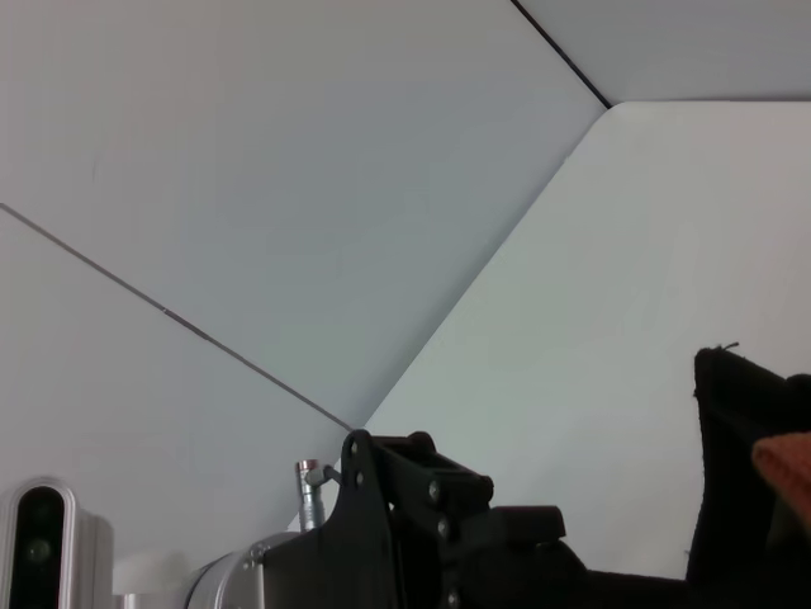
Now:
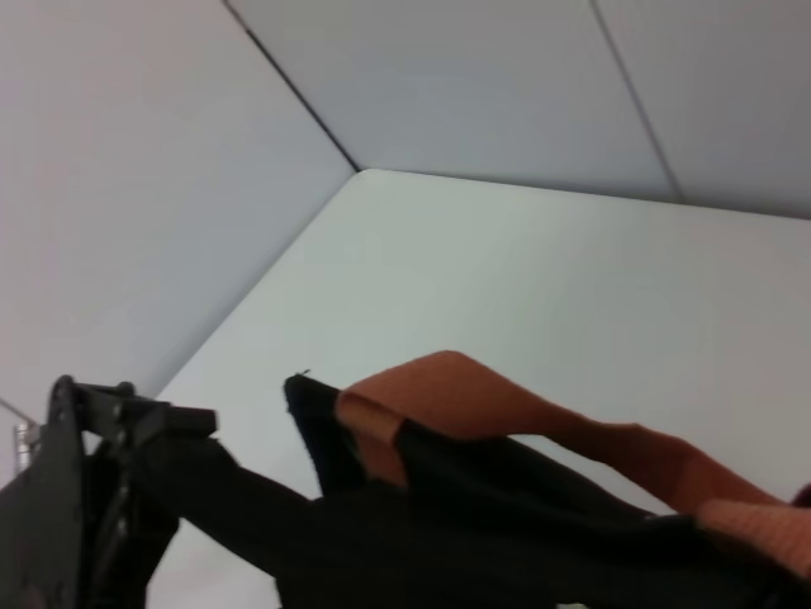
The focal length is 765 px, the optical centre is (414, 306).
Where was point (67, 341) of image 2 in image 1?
[330, 318]
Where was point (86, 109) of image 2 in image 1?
[334, 79]
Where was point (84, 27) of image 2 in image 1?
out of view
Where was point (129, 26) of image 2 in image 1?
out of view
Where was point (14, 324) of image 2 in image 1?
[282, 303]
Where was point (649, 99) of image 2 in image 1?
out of view
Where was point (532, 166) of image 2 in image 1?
out of view
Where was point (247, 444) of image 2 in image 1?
[515, 426]
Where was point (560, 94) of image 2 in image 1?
out of view
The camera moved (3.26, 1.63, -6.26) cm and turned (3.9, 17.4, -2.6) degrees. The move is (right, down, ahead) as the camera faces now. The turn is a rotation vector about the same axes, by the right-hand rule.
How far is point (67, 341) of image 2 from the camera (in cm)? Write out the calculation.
Match in image 1: (330, 318)
Lens distortion: small
With the camera's turn undone = (330, 318) rotated by (-3.9, -17.4, 2.6) degrees = (76, 364)
Disparity in y = 364 − 341 = 23 px
Pixels from centre = 364 − 306 = 58 px
Depth = (focal length × move down − pixels from centre × move ahead) / disparity = (765 × 1.63 − 58 × (-6.26)) / 23 = (1246.95 − (-363.08)) / 23 = 1610.03 / 23 = 70.0 cm
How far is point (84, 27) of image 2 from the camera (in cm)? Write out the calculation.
Match in image 1: out of view, so can't triangulate
Estimated depth ≈ 64.6 cm
